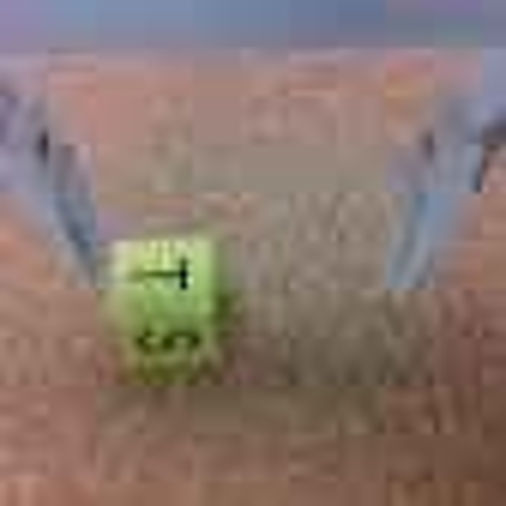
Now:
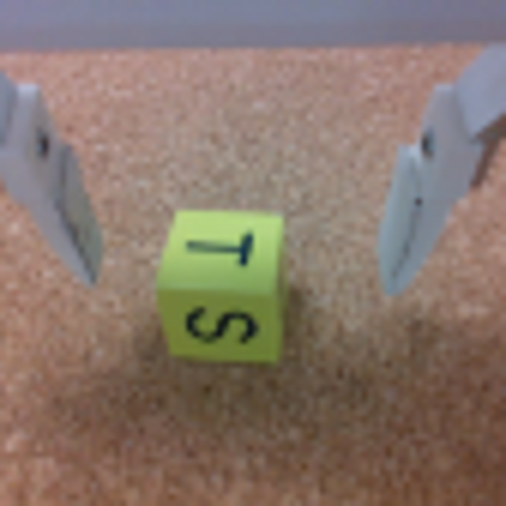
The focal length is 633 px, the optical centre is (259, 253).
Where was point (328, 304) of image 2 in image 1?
[252, 304]
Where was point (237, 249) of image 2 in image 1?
[177, 273]
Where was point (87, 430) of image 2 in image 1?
[61, 443]
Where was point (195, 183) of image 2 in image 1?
[121, 196]
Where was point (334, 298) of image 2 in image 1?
[256, 297]
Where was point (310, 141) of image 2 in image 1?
[221, 145]
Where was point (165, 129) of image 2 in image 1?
[83, 141]
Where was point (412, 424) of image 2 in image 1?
[331, 401]
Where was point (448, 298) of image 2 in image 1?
[352, 288]
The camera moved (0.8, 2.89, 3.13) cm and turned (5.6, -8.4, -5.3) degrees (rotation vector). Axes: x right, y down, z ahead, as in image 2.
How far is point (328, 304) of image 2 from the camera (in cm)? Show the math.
In image 1: (252, 304)
Lens distortion: small
Without the rotation = (252, 304) rotated by (-5.6, 8.4, 5.3) degrees = (338, 371)
Shift in y = 371 − 304 = 67 px
Pixels from centre = 371 − 253 = 118 px
Depth = (focal length × move down − pixels from centre × move ahead) / shift = (633 × 2.89 − 118 × 3.13) / 67 = (1829.37 − 369.34) / 67 = 1460.03 / 67 = 21.8 cm
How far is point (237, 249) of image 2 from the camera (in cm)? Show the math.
In image 1: (177, 273)
Lens distortion: small
Without the rotation = (177, 273) rotated by (-5.6, 8.4, 5.3) degrees = (266, 332)
Shift in y = 332 − 249 = 83 px
Pixels from centre = 332 − 253 = 79 px
Depth = (focal length × move down − pixels from centre × move ahead) / shift = (633 × 2.89 − 79 × 3.13) / 83 = (1829.37 − 247.27) / 83 = 1582.1 / 83 = 19.1 cm
